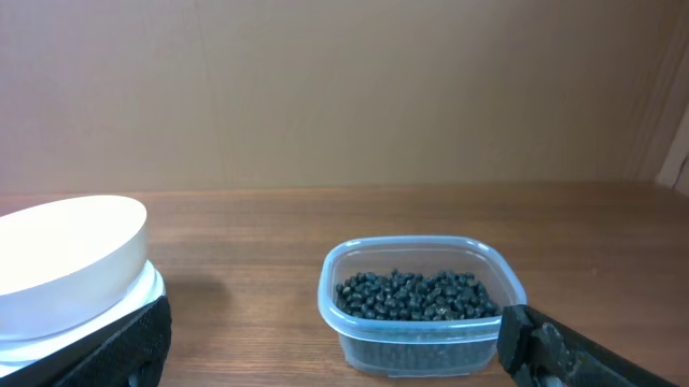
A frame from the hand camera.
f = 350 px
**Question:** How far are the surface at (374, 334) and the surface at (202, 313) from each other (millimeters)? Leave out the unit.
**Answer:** 205

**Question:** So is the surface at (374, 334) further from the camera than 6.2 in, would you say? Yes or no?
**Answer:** Yes

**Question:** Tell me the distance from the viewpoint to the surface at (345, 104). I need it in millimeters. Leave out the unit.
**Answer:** 575

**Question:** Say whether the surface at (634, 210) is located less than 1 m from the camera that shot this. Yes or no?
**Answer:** Yes

